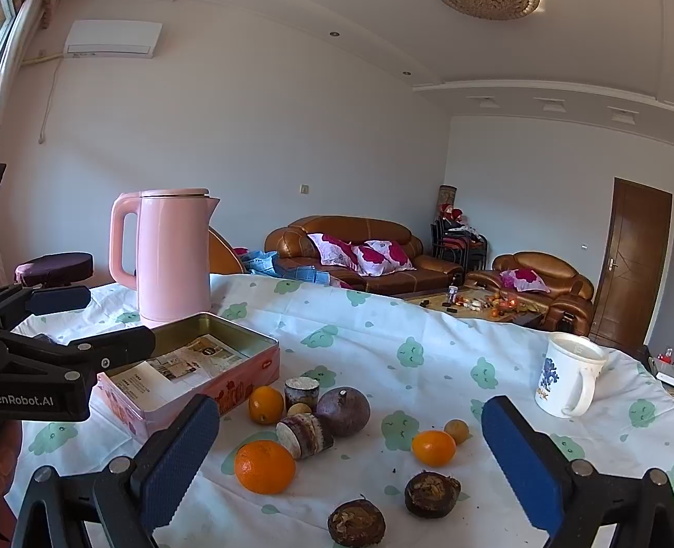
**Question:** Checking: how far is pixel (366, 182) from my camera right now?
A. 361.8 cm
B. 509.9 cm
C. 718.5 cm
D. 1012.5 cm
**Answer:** A

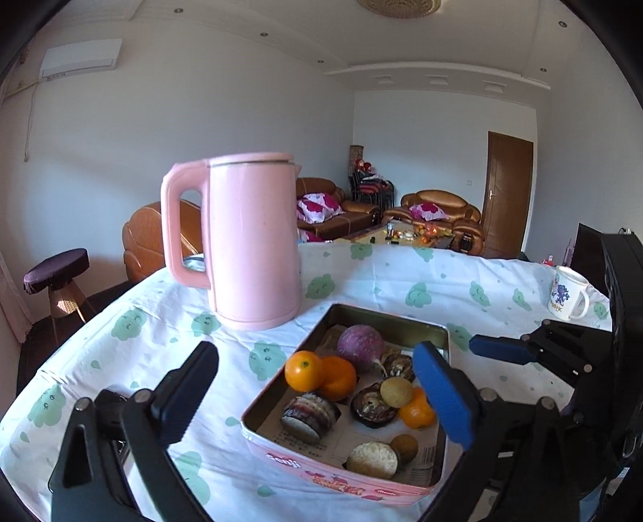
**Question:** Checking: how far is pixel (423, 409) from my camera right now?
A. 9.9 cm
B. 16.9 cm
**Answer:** B

